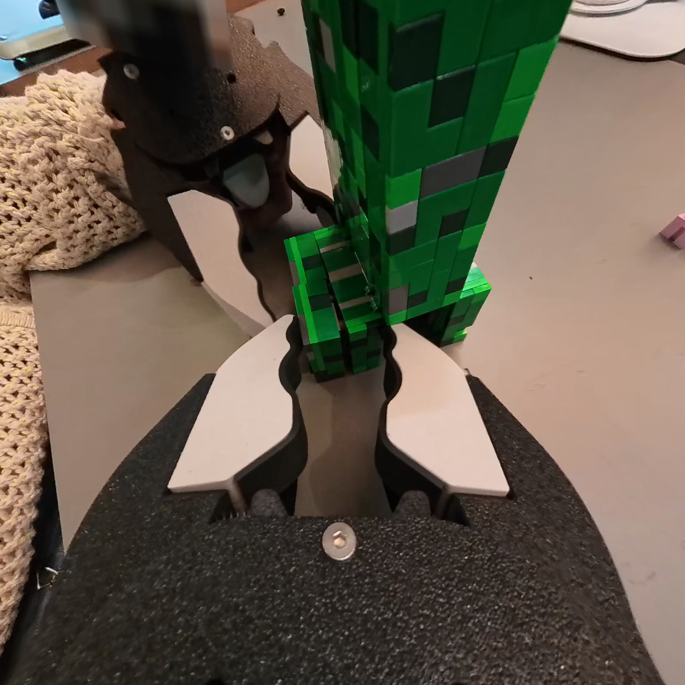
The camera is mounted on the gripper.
From this vantage point, how far off is the spot at 339,436, in centimetres? Return JSON.
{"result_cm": 15.0}

how far is it the spot at 664,506 to the spot at 245,118
(Unit: centimetres) Return JSON.
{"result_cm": 25.0}

Assess if the spot at 436,496 is at a larger distance from the camera than the spot at 272,47. Return JSON.
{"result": false}

